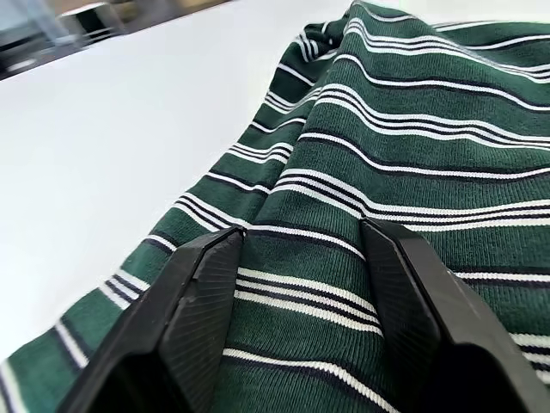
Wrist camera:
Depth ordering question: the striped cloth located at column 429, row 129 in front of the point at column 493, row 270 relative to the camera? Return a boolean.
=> false
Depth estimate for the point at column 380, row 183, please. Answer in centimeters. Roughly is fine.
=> 11
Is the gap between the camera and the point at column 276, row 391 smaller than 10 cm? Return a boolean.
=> true
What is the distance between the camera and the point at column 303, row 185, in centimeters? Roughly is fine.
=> 10
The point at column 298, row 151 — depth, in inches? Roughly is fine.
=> 4
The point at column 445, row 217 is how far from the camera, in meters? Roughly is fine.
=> 0.10
